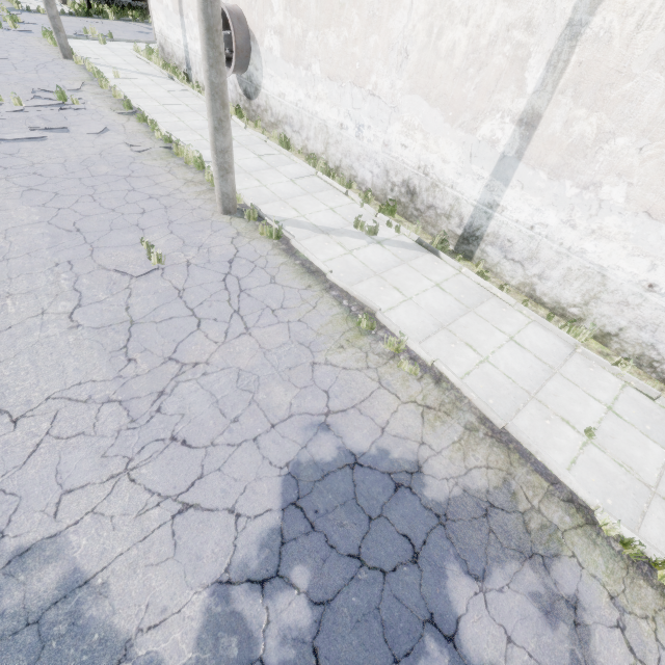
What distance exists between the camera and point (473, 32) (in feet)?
22.3

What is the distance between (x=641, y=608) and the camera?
3930 millimetres

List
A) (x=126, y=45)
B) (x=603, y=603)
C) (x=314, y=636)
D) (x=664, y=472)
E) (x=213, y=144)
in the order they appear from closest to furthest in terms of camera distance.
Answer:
(x=314, y=636)
(x=603, y=603)
(x=664, y=472)
(x=213, y=144)
(x=126, y=45)

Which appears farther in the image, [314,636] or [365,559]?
[365,559]

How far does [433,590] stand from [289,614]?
162 cm

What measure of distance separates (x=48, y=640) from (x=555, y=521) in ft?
19.1

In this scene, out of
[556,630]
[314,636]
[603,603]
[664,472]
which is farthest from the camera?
[664,472]

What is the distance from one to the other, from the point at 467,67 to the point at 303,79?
5920 mm

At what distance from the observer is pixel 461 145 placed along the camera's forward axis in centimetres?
783

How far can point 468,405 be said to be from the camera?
5.58 metres

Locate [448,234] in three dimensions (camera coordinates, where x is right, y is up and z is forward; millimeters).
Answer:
(3133, 2656, 8992)

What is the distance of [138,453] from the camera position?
14.2 feet

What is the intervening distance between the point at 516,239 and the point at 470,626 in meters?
7.27

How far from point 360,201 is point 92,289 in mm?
7144

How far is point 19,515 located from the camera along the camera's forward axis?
3.69 meters

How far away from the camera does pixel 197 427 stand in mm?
4668

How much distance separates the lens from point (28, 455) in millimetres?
4121

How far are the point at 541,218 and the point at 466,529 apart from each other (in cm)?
638

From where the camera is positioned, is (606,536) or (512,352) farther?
(512,352)

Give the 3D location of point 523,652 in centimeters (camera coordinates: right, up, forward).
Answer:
(201, -337, 351)

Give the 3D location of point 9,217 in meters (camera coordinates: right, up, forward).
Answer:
(-7.08, 2.52, 7.30)

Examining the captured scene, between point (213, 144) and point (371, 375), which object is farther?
point (213, 144)

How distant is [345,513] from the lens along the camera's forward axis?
4176mm
